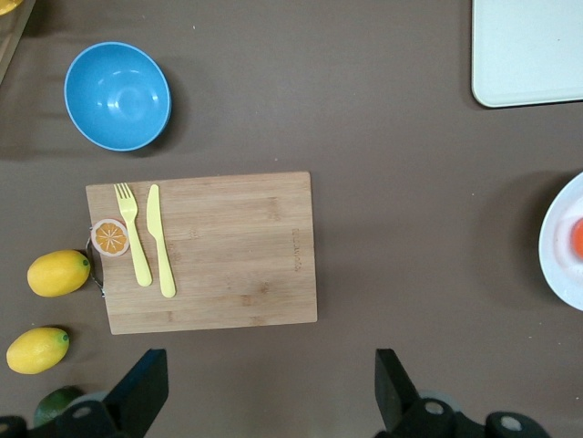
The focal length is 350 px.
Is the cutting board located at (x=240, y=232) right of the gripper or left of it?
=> Left
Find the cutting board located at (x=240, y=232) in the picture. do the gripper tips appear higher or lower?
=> Lower
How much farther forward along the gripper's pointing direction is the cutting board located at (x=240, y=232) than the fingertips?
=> 15 inches
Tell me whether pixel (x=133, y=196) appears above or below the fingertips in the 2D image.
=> Above
